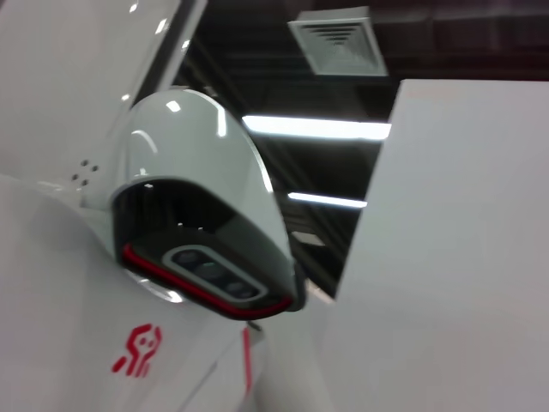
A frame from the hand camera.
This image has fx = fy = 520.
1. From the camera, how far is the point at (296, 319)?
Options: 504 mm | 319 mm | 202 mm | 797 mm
504 mm
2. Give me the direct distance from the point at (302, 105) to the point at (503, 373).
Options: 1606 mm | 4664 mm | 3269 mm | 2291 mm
3269 mm
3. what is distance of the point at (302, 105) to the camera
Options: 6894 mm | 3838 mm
3838 mm
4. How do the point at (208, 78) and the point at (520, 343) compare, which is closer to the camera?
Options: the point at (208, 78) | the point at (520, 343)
the point at (520, 343)
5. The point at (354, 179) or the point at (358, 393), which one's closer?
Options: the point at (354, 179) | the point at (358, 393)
the point at (358, 393)
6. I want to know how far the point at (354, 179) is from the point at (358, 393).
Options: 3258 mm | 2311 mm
3258 mm
